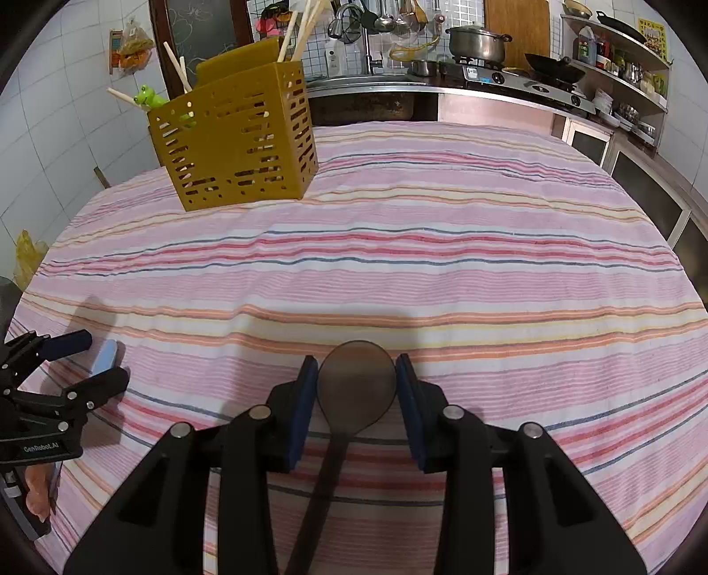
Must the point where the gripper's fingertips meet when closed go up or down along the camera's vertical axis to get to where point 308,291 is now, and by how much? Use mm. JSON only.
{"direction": "up", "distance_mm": 36}

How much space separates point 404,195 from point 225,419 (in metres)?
0.209

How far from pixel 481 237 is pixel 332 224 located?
0.111m

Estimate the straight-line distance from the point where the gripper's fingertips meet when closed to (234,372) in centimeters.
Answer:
6.6

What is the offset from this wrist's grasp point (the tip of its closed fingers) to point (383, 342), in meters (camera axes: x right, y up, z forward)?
(0.013, 0.010, 0.007)

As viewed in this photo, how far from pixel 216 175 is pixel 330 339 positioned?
207 mm

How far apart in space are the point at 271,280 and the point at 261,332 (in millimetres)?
39

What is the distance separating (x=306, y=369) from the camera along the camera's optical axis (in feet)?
0.335

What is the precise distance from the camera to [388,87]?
73.4 cm

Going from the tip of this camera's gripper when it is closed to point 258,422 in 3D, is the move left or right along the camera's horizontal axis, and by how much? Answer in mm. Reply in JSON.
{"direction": "left", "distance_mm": 30}

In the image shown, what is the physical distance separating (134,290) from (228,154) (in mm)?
152

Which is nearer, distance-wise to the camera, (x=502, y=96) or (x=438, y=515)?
(x=438, y=515)

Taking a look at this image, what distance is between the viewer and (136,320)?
162mm

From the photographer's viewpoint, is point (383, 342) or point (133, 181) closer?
point (383, 342)

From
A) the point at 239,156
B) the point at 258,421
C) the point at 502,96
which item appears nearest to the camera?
the point at 258,421

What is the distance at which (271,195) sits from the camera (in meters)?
0.243

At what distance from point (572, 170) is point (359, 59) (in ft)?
4.208

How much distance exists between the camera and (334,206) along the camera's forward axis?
218mm

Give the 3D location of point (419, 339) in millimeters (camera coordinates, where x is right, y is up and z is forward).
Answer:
(33, -25, 135)

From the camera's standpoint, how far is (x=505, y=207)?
200 mm

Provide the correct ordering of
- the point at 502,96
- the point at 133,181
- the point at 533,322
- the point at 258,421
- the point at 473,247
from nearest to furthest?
the point at 258,421, the point at 533,322, the point at 473,247, the point at 133,181, the point at 502,96

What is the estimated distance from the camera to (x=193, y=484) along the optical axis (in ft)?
0.161

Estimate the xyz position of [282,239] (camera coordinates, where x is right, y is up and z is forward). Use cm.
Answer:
(-5.4, 3.8, 19.7)

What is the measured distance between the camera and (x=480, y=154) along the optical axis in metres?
0.270

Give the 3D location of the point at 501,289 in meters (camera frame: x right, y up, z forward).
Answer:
(0.088, 0.000, 0.147)

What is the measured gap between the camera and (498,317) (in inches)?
5.33
